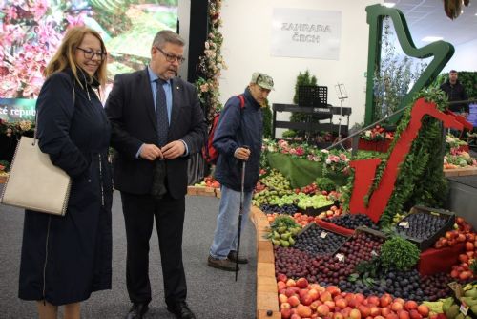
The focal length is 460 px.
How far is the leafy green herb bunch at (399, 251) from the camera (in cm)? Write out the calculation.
Endpoints: (379, 252), (420, 252)
True size ≈ 28.8 cm
Size in the image = 420 - 379 = 41 px
Depth = focal length * true size / size in the image = 460 * 28.8 / 41 = 323.1 cm
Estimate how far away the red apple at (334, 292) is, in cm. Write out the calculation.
Endpoints: (329, 286), (337, 295)
True size ≈ 8.3 cm
Size in the image = sqrt((337 - 329)^2 + (295 - 286)^2) = 12 px
Depth = focal length * true size / size in the image = 460 * 8.3 / 12 = 318.2 cm
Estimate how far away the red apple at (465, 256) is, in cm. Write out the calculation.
Endpoints: (459, 256), (473, 256)
True size ≈ 10.9 cm
Size in the image = 473 - 459 = 14 px
Depth = focal length * true size / size in the image = 460 * 10.9 / 14 = 358.1 cm
